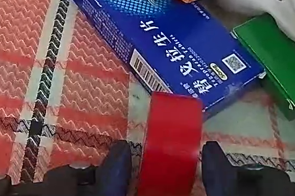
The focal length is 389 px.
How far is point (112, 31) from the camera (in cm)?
19.7
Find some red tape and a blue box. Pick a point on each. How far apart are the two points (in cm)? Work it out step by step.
Red tape: pixel (168, 151), depth ~ 12.8 cm
Blue box: pixel (166, 37), depth ~ 19.6 cm
Offset across the image ~ 4.2 cm
Depth offset = 19.6 - 12.8 = 6.8 cm
Straight-line distance = sqrt(offset across the image**2 + depth offset**2) = sqrt(4.2**2 + 6.8**2) = 8.0 cm
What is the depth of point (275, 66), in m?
0.20
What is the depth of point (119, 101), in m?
0.18
